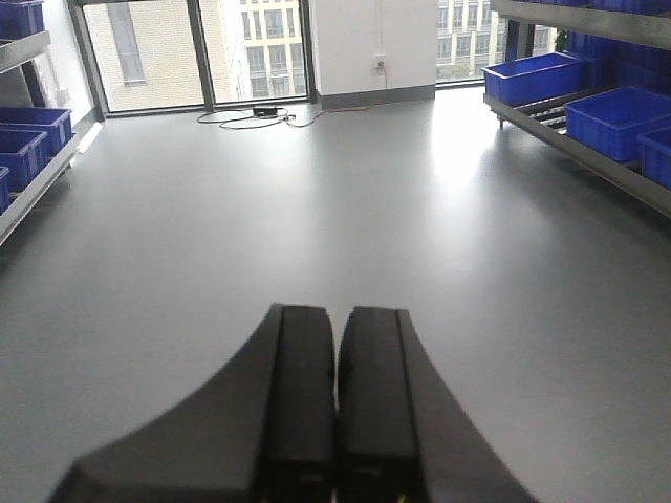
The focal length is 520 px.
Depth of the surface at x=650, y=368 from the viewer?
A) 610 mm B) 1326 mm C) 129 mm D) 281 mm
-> B
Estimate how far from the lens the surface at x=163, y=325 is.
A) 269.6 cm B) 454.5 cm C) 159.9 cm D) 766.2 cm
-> C
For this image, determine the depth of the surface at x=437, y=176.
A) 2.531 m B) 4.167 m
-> A
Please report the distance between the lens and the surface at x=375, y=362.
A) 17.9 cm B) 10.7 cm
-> B
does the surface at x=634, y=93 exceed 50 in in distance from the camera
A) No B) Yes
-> B
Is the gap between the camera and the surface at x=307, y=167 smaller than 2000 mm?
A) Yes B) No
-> B
